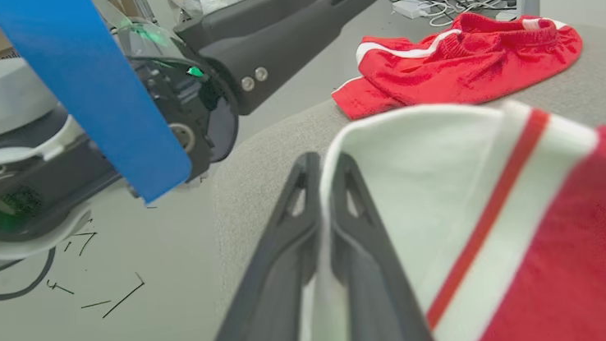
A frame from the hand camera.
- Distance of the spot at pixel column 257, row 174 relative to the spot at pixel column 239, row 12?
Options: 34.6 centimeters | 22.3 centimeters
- 22.3 centimeters
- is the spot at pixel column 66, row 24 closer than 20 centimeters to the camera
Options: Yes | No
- Yes
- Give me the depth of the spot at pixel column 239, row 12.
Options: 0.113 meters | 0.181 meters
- 0.181 meters
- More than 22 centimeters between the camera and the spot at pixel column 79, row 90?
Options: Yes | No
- No
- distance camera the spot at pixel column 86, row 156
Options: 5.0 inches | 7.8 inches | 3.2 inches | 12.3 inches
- 5.0 inches
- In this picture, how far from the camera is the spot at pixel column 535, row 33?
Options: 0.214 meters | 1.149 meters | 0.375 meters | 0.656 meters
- 0.375 meters
